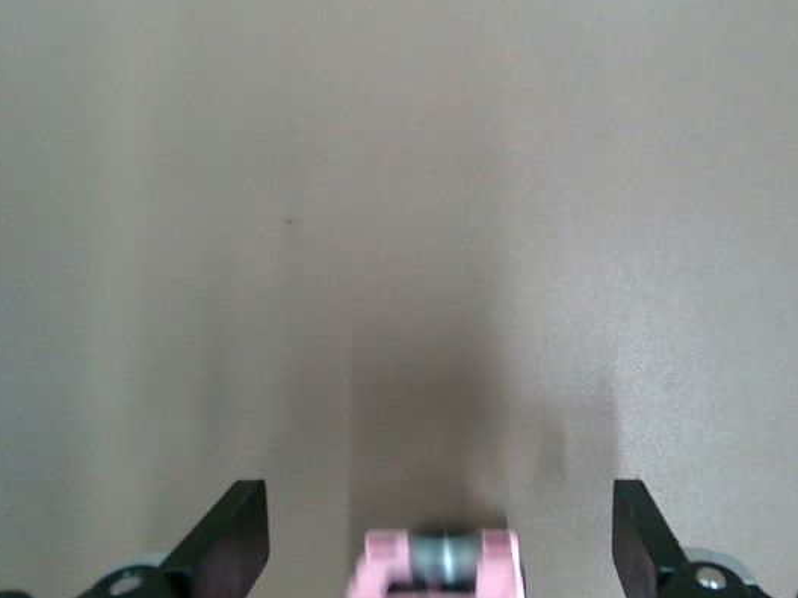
- how much sideways and how much vertical for the gripper to target the jeep at 434,576
Tell me briefly.
- The move is 2 millimeters to the left and 26 millimeters down.
